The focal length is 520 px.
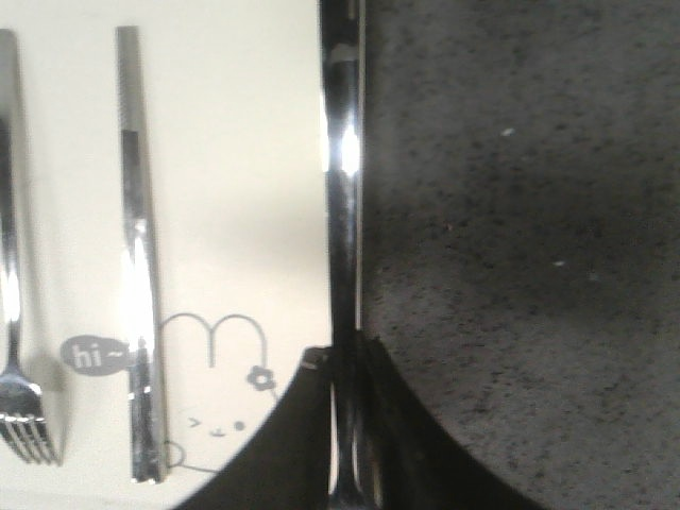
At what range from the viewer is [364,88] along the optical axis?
0.675 feet

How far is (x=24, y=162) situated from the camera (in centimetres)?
21.8

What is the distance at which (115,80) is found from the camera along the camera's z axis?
21.1 cm

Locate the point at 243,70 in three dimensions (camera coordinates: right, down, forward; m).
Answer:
(-0.037, -0.068, 0.207)

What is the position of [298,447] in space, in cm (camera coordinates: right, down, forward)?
(-0.6, 2.9, 7.5)

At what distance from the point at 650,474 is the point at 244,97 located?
224 mm

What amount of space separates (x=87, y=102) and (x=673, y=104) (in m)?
0.227

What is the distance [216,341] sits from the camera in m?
0.222

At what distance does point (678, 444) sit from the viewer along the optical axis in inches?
8.34

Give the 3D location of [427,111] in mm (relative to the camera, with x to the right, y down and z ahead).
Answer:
(35, -51, 205)

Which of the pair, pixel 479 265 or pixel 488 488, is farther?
pixel 479 265

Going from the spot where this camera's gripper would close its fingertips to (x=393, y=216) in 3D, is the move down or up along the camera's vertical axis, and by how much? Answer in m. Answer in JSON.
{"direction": "up", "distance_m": 0.043}

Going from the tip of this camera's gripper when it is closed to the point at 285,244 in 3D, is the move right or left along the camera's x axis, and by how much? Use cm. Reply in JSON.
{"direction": "left", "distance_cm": 2.4}

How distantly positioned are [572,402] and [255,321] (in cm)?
13.3

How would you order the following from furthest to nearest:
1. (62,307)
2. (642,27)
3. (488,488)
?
1. (62,307)
2. (642,27)
3. (488,488)

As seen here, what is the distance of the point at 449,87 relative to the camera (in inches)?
8.00

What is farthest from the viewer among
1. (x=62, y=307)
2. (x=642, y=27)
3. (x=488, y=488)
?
(x=62, y=307)

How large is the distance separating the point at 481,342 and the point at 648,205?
0.082 metres

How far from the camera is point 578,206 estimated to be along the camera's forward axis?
204 millimetres

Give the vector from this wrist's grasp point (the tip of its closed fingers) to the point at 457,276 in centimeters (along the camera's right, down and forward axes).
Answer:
(4.6, -1.8, 9.5)

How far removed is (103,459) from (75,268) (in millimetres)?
86

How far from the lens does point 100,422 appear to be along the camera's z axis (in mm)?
230

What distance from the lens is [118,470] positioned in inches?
9.15

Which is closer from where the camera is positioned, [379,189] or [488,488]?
[488,488]

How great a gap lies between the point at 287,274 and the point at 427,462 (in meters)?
0.151

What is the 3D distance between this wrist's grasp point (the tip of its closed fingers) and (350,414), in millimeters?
11
